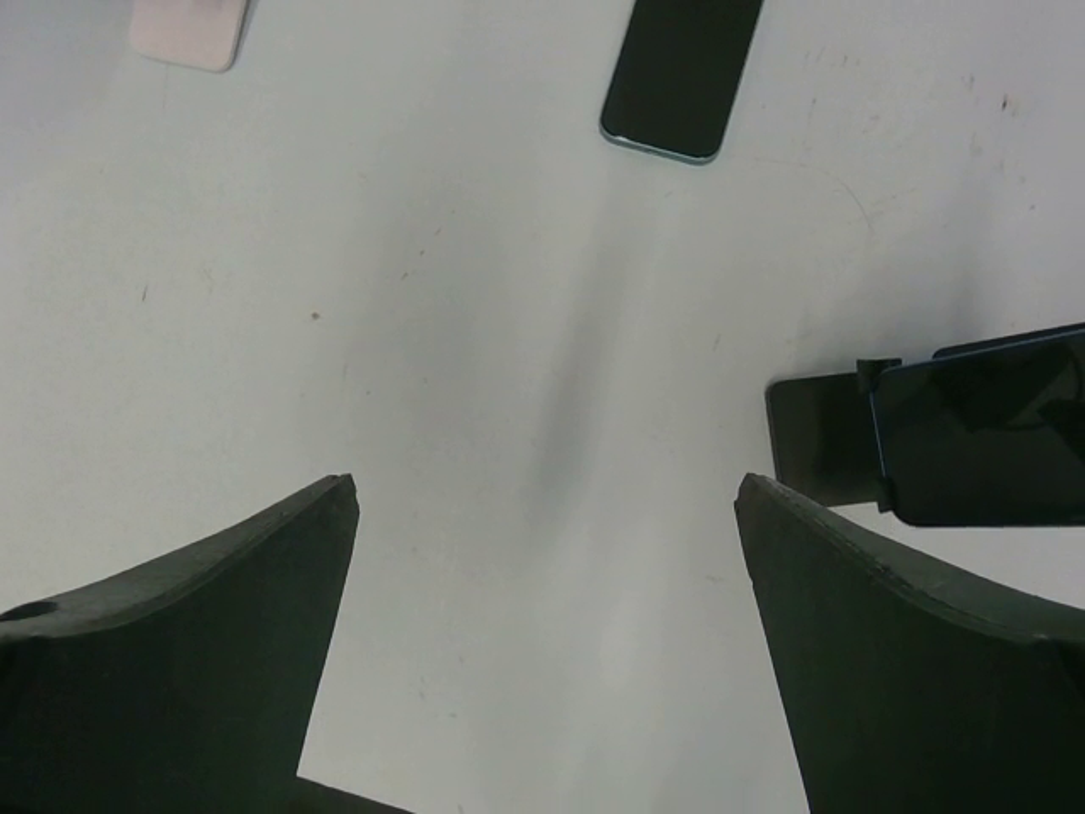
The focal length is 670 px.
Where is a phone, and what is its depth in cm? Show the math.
Location: (687, 46)
Edge pixels: (620, 52), (738, 86)
Apparent size = sqrt((738 - 620)^2 + (86 - 52)^2) = 123 px
Real size ≈ 6.9 cm
Distance = focal length * real size / apparent size = 670 * 6.9 / 123 = 37.6 cm
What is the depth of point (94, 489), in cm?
37.9
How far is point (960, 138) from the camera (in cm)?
36.5
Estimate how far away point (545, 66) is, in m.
0.38
